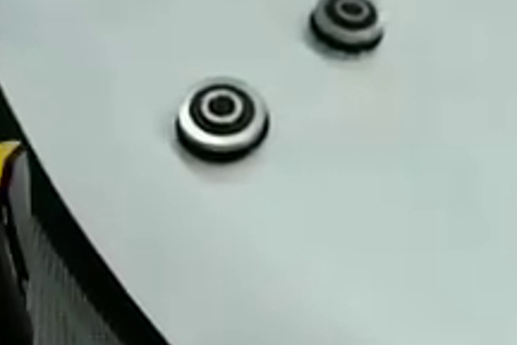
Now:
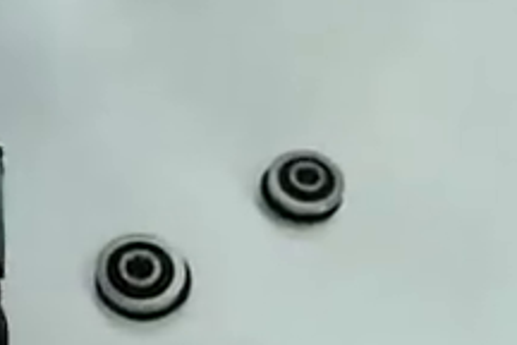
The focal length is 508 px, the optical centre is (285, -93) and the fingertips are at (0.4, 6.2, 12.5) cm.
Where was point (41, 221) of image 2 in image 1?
[108, 88]
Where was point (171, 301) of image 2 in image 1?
[254, 136]
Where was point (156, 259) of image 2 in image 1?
[236, 98]
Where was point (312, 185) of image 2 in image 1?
[357, 16]
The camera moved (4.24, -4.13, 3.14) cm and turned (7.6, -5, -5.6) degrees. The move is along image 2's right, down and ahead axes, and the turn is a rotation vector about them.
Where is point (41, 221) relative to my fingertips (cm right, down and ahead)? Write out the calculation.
In image 1: (108, 88)
Lens distortion: too large to triangulate
Depth by eye: about 20.0 cm
Right of the camera: about -12.4 cm
Down from the camera: about 15.9 cm
From the fingertips = (right, down, depth) - fingertips = (-12.4, 15.9, 20.0) - (0.4, 6.2, 12.5) = (-12.8, 9.7, 7.5) cm
Would the fingertips close on that exact spot? no
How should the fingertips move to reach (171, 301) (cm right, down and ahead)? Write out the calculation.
In image 1: (254, 136)
Lens distortion: too large to triangulate
Depth by eye: about 16.6 cm
Right of the camera: about -4.9 cm
Down from the camera: about 16.9 cm
From the fingertips = (right, down, depth) - fingertips = (-4.9, 16.9, 16.6) - (0.4, 6.2, 12.5) = (-5.3, 10.7, 4.1) cm
Would the fingertips close on that exact spot? no
